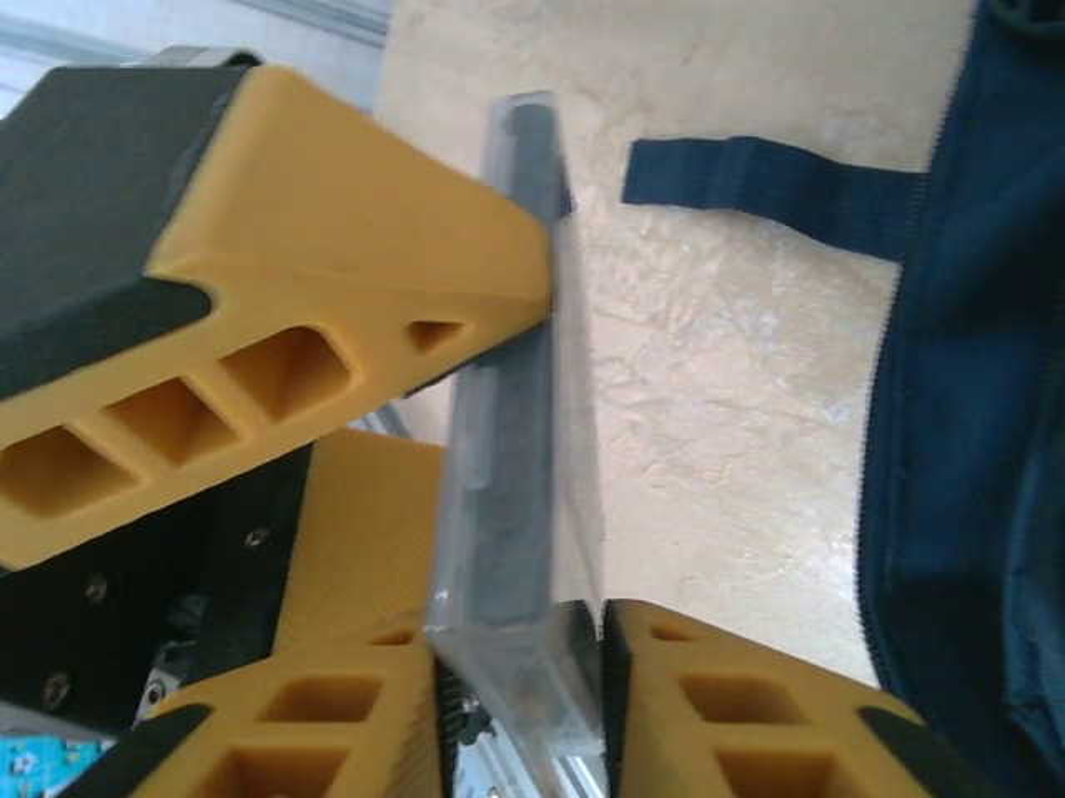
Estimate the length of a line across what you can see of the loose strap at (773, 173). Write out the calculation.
Physical size ≈ 2.3 cm
Endpoints: (764, 218), (780, 143)
Size in the image = sqrt((780 - 764)^2 + (218 - 143)^2) = 77 px
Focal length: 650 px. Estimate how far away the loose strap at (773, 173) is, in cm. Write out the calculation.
Depth = focal length * physical size / size in the image = 650 * 2.3 / 77 = 19.4 cm
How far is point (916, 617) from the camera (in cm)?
13.1
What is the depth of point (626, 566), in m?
0.275
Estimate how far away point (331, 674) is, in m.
0.071
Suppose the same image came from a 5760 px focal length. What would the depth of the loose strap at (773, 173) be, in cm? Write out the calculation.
Depth = focal length * physical size / size in the image = 5760 * 2.3 / 77 = 172.1 cm
